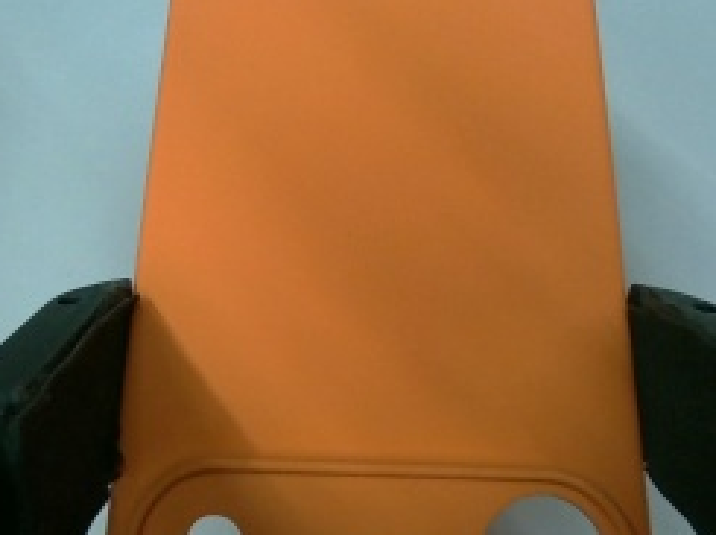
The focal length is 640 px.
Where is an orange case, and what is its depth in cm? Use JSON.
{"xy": [378, 361], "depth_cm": 8.1}
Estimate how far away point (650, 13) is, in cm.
19.6
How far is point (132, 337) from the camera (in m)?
0.082
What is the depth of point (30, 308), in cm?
17.6
